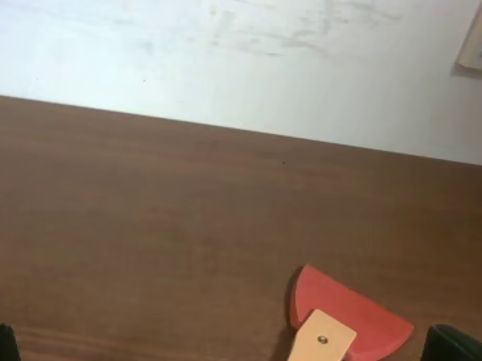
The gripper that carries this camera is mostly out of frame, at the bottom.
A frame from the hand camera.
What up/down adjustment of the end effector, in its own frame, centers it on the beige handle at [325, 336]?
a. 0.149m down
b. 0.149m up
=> a
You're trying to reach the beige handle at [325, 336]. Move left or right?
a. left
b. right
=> b
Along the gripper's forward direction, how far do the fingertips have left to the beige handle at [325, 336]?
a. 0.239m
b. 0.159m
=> b
